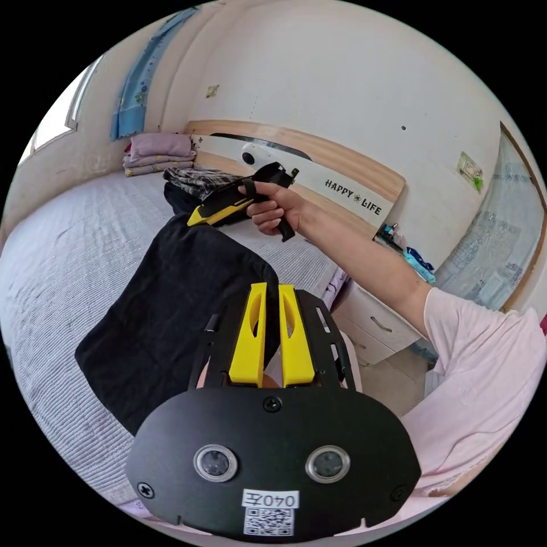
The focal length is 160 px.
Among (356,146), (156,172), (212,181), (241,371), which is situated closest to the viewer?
(241,371)

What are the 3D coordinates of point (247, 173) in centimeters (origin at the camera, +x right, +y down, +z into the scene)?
(-25.4, -96.6, 127.2)

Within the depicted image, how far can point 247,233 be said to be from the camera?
82.7cm

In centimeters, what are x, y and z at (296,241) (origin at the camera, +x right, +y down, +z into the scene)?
(12.6, -21.6, 90.5)

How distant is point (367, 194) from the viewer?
0.920 m

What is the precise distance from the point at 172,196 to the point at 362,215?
1.213m

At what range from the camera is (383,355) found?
98.3 cm

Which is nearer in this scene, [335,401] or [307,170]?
[335,401]

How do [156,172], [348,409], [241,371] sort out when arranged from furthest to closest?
[156,172]
[241,371]
[348,409]

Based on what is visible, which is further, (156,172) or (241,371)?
(156,172)

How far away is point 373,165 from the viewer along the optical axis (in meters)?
0.821

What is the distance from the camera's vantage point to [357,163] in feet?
2.838

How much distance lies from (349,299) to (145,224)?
3.930 feet

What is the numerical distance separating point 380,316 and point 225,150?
1964mm

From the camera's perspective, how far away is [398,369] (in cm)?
122.3

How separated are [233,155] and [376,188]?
1.319 m

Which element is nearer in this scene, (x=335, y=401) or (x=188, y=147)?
(x=335, y=401)

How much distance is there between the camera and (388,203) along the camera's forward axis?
87.1 cm

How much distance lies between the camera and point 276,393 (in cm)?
4.9

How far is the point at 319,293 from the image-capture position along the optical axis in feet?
2.202

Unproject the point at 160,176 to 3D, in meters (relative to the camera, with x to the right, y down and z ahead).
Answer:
(-1.124, -1.006, 1.144)

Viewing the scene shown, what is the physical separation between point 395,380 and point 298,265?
1.561 meters

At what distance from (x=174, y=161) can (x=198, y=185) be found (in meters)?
1.352
